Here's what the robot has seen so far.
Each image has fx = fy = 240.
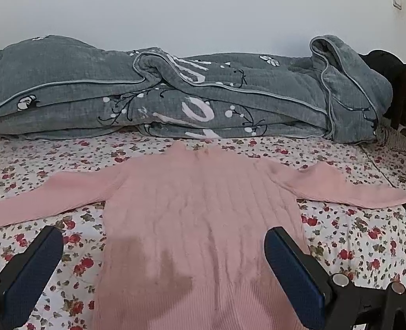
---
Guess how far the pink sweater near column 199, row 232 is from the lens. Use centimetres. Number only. 37.7
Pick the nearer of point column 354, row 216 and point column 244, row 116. point column 354, row 216
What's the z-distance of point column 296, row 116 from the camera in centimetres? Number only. 71.6
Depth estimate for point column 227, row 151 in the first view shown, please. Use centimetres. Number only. 64.0
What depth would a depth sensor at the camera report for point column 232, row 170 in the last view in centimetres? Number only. 55.5
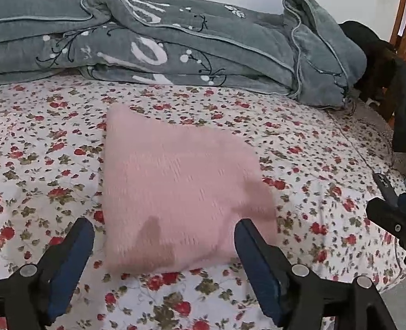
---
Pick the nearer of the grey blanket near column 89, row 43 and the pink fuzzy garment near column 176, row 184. pink fuzzy garment
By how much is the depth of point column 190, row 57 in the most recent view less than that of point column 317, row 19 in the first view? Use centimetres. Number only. 29.7
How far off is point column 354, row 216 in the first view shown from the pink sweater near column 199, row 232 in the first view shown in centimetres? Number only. 32.1
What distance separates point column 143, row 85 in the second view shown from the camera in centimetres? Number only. 57.2
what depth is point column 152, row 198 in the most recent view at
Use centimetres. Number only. 24.0
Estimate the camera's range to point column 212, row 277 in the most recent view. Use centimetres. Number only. 25.3
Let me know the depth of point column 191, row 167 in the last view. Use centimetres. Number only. 28.9
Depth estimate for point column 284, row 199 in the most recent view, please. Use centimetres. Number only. 35.1
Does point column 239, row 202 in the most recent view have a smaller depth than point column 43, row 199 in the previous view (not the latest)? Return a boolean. True
